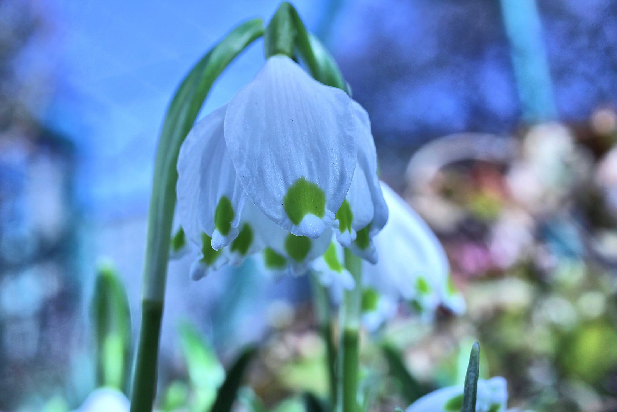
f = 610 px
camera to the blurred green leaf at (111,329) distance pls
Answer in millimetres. 125 millimetres.
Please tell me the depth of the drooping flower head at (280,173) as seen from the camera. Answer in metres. 0.073 metres, roughly.
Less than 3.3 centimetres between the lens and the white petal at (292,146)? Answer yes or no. no
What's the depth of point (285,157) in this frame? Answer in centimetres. About 7.4 centimetres from the camera.
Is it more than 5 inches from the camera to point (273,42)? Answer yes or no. no
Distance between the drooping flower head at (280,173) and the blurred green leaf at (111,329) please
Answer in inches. About 2.7 inches, straight-line.
